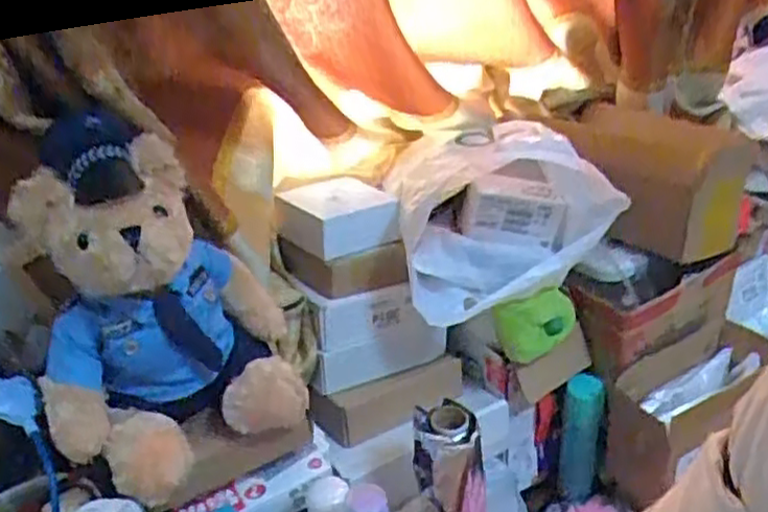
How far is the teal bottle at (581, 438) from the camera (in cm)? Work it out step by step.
Edges: (586, 372), (576, 502)
Actual span: about 16.0 cm
Span in the image = sqrt((586 - 576)^2 + (502 - 372)^2) = 130 px
Focal length: about 760 px
Depth = focal length * actual span / span in the image = 760 * 16.0 / 130 = 93.5 cm
